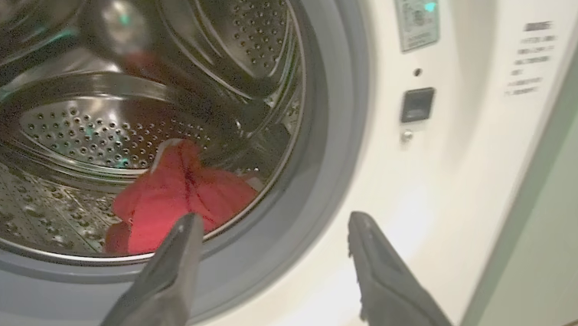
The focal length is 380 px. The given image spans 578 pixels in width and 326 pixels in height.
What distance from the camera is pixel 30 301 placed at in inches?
10.99

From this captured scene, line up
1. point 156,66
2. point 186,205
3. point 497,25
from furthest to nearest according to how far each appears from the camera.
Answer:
point 156,66, point 186,205, point 497,25

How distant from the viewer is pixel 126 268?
0.34 metres

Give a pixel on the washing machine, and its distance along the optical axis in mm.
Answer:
(471, 167), 276 mm

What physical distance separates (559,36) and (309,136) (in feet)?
0.55

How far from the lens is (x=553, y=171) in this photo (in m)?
0.32

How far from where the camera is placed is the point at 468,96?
0.814 feet

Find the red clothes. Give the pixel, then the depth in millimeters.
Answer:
(178, 194), 443 millimeters

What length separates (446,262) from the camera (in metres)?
0.34

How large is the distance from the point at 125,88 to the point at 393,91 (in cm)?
43.2

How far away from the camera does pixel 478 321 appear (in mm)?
443

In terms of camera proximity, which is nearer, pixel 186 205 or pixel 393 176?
pixel 393 176

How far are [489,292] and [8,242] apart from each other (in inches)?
18.94

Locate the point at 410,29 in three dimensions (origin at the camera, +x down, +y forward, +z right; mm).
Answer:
(-77, 222, 71)

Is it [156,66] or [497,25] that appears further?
[156,66]

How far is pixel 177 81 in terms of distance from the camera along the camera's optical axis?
560 millimetres

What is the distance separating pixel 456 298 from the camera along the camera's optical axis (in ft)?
1.24

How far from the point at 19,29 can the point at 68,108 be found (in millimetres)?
114

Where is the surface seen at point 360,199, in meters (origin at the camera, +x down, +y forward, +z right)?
(0.028, 0.289, 0.055)
